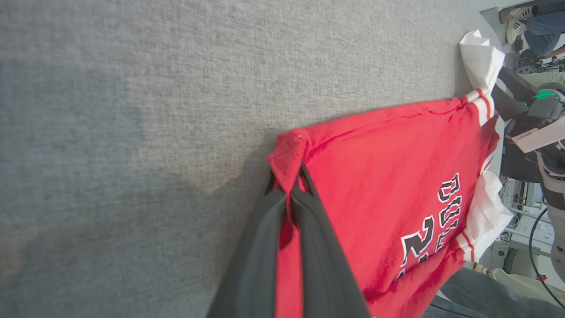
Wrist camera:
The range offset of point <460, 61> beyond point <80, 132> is 18 cm.
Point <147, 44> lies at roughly 7 cm from the camera.
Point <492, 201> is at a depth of 26 cm.
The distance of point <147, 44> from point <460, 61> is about 32 cm.
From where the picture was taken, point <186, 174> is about 9 cm away.
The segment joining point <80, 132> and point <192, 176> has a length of 4 cm.
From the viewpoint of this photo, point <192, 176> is 9 cm away.
